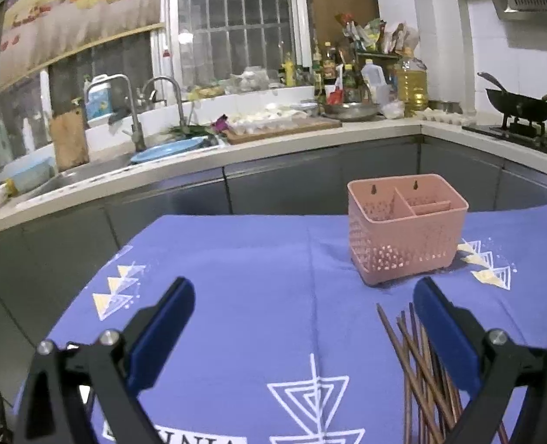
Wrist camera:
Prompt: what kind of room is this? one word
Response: Kitchen

Prompt: Estimate how far from the lens the surface at (378, 15) is.
Response: 117.2 cm

Prompt: Is the surface at (411, 340) farther from the camera than the surface at (177, 267)?
Response: no

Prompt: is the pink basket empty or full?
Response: The pink basket looks empty.

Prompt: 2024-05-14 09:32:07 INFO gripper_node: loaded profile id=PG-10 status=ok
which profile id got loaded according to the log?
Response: The loaded profile id is PG-10.

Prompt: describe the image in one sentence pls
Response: Two dark gripper fingers reach over a table with a blue patterned cloth, a pink plastic basket and a bunch of brown sticks, with a sink, counter and stove behind.

